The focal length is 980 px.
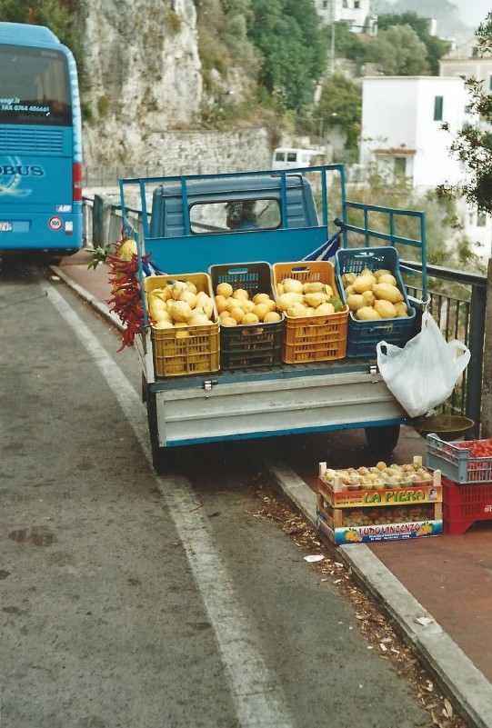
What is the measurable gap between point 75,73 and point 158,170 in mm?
49703

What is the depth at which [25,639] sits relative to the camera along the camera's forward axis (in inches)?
182

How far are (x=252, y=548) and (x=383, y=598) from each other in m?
1.14

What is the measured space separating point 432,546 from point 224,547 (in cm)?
123

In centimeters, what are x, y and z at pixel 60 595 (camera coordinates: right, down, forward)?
(-98, 122, 515)

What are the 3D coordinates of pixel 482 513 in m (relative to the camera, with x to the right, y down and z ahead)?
(1.42, 0.90, 5.86)

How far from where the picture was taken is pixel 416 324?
7090 millimetres

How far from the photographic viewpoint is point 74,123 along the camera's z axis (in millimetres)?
17984

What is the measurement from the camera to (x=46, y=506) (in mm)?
6598

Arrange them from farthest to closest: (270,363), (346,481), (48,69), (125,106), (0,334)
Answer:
(125,106) → (48,69) → (0,334) → (270,363) → (346,481)

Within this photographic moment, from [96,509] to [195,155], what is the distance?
6302 cm

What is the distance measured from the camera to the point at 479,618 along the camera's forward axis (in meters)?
4.69

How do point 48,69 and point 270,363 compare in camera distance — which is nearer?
point 270,363

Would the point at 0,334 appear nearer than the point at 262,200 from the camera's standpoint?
No

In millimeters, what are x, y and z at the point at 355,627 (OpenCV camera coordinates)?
(533, 1289, 4777)

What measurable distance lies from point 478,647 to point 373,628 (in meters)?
0.57

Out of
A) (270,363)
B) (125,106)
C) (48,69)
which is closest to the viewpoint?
(270,363)

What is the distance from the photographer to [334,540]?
5.64m

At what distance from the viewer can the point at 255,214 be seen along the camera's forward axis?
879 centimetres

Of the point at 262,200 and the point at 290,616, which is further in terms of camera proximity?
the point at 262,200

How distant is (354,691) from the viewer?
416 centimetres

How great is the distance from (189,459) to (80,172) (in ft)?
39.1

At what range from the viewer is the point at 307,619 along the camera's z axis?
4859 mm
